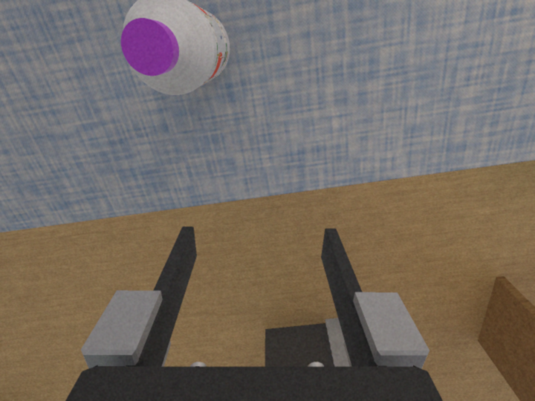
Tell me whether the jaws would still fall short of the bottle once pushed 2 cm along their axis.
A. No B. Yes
B
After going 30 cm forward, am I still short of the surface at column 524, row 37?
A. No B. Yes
A
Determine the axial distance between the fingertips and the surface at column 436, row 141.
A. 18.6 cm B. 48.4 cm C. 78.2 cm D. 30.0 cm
A
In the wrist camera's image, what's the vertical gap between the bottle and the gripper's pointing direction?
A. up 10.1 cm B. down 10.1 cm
A
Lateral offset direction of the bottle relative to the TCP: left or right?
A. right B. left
B
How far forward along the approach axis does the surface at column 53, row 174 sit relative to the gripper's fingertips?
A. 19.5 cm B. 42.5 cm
A
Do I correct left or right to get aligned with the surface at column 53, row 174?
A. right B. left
B
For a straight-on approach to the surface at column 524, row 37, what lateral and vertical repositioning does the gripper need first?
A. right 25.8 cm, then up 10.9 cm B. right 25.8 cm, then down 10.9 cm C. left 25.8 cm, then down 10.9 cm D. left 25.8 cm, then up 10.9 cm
A
